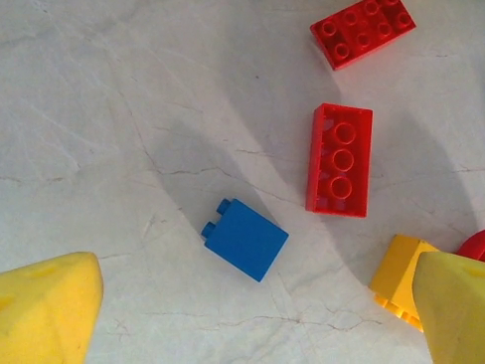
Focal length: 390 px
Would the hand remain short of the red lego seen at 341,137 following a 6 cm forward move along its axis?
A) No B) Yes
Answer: B
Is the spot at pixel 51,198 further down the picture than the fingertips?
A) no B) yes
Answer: A
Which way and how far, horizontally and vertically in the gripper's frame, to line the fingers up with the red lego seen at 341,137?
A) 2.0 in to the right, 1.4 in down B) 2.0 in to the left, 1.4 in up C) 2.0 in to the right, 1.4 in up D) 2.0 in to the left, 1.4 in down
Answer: A
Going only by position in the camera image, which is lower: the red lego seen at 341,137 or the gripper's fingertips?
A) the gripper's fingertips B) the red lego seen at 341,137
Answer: A
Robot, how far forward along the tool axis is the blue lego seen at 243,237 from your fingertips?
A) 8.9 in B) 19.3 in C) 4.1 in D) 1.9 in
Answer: C
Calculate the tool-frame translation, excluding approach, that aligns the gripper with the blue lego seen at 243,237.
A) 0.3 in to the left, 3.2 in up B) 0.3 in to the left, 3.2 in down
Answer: B
